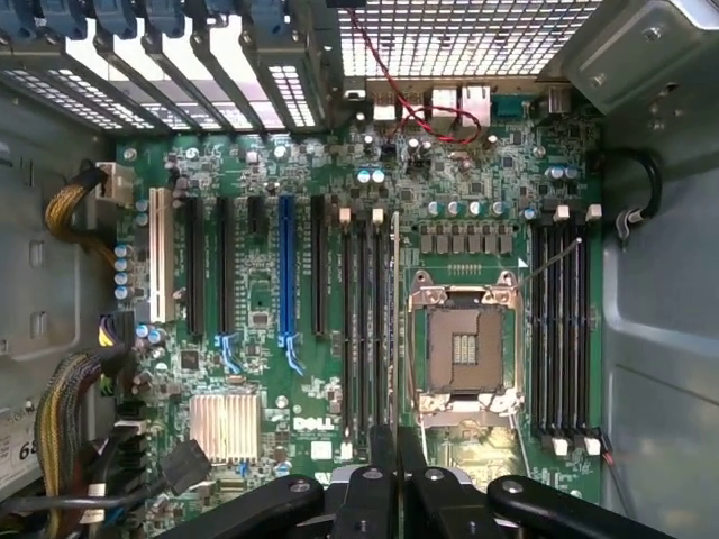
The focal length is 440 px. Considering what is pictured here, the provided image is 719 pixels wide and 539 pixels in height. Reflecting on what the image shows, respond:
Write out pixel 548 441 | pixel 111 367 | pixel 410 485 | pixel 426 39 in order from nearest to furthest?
1. pixel 410 485
2. pixel 426 39
3. pixel 111 367
4. pixel 548 441

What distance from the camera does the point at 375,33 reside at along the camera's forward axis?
8.12 inches

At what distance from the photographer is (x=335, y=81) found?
0.851 ft

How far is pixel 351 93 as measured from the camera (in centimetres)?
26.5

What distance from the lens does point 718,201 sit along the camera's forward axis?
198 millimetres

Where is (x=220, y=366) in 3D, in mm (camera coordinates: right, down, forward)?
(-92, 62, 295)

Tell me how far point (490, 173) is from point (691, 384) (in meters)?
0.16

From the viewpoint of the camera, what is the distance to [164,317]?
27.9 centimetres

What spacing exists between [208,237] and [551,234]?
22.5 centimetres

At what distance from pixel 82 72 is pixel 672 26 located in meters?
0.25

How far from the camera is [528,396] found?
29.2cm

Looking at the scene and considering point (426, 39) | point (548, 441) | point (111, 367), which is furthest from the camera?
point (548, 441)

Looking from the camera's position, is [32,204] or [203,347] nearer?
[32,204]

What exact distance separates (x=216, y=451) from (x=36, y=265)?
0.15 meters

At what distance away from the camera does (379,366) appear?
0.955 ft

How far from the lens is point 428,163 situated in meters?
0.28

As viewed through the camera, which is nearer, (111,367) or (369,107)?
(111,367)

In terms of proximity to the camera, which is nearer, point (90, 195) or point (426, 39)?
point (426, 39)

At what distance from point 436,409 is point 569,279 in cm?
12.1

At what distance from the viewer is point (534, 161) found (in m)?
0.29

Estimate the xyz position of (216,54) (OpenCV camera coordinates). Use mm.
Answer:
(-62, -96, 191)

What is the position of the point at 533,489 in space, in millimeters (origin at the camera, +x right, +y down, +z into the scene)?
(37, 45, 92)

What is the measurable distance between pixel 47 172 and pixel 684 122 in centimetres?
33.3
